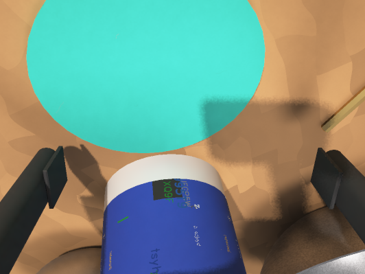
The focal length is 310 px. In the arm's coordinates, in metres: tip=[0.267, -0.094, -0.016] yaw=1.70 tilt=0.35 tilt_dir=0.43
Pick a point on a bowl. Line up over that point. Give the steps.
Bowl: at (323, 246)
Going straight down, the gripper lands at: (185, 134)
Error right in the picture ≈ 0.076 m
Error up in the picture ≈ -0.065 m
Picture right, in the arm's axes = (cos(yaw), sin(yaw)) = (cos(1.70), sin(1.70)) = (-0.129, 0.992)
Picture up, in the arm's axes = (-sin(yaw), cos(yaw)) = (-0.992, -0.129)
Move = error right × picture right + error up × picture up = 0.076 × (-0.129, 0.992) + (-0.065) × (-0.992, -0.129) = (0.055, 0.084) m
Goal = tip + move = (0.267, -0.094) + (0.055, 0.084) = (0.322, -0.010) m
Distance to move = √(0.055² + 0.084²) = 0.100 m
Lined up already (within 0.02 m)? 0.100 ≥ 0.02, so no
